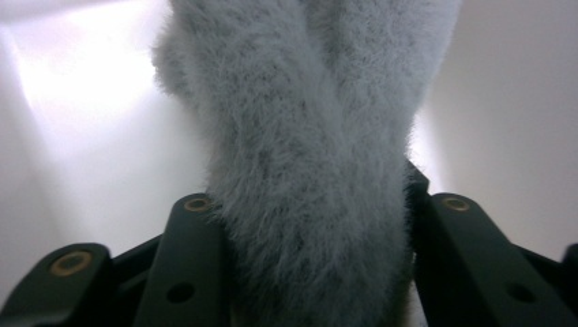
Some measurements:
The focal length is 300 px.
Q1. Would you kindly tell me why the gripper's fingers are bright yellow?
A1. They aren't yellow; they're black.

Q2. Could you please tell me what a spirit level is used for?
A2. Checking whether a surface is level or plumb

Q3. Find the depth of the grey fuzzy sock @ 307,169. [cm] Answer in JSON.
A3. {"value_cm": 6.6}

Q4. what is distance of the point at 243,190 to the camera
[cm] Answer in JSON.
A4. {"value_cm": 6.8}

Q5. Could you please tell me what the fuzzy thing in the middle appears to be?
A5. A piece of soft, fluffy fabric, possibly a sock

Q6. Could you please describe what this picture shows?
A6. A soft, fuzzy grey fabric item is seen close up between the black fingers of a gripper, against a plain pale background.

